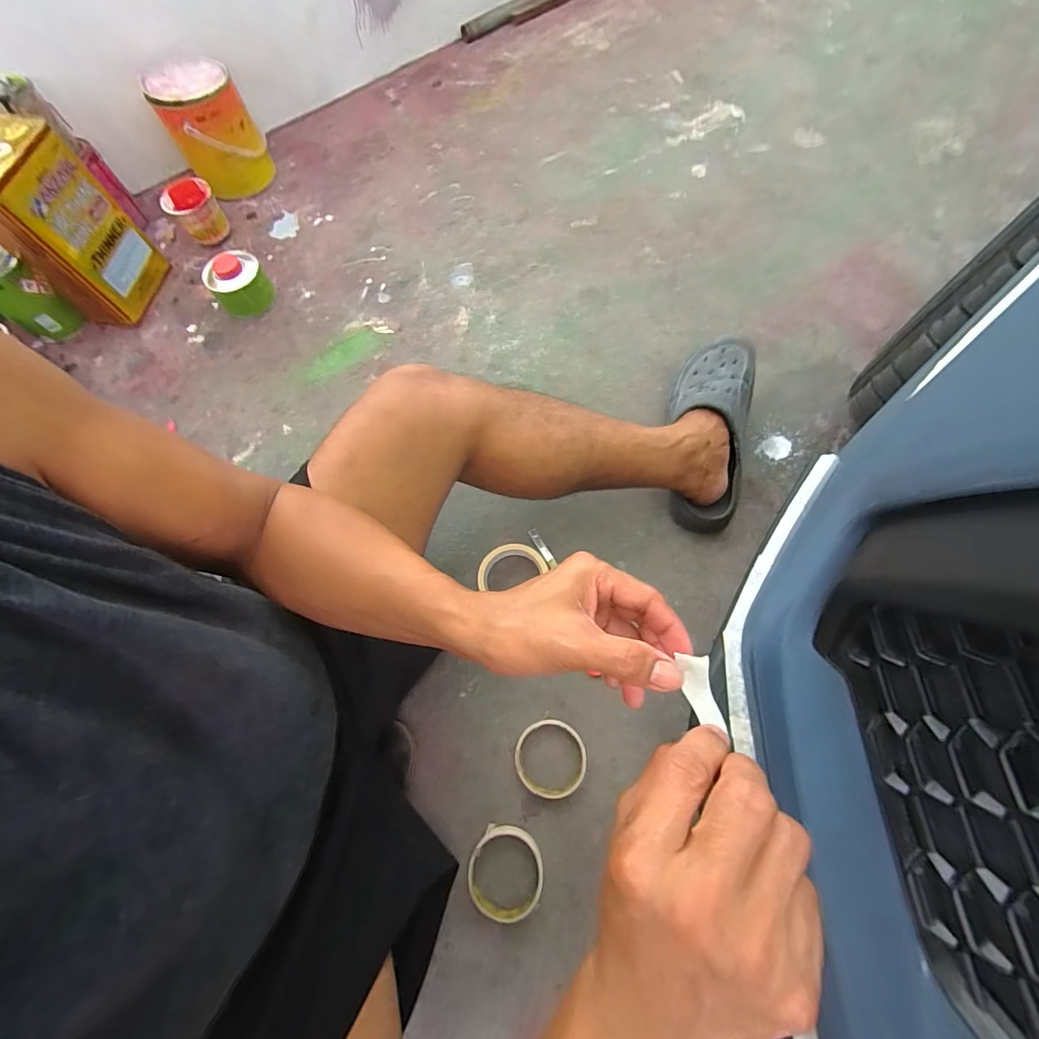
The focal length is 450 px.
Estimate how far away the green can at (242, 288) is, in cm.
81.1
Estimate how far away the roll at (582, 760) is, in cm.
54.9
